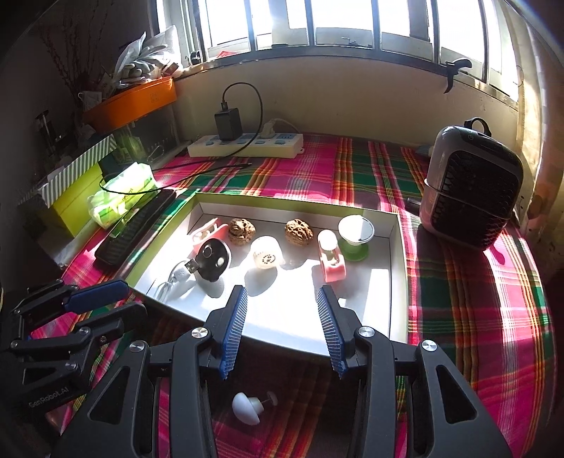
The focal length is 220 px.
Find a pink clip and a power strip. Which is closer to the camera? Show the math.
Pink clip: pixel (331, 260), depth ≈ 18.6 cm
Power strip: pixel (282, 145), depth ≈ 37.2 cm
Depths: 18.6 < 37.2
Answer: pink clip
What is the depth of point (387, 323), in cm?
15.5
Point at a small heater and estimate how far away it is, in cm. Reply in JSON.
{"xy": [463, 196], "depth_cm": 16.1}
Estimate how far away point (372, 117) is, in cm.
40.2
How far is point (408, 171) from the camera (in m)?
0.331
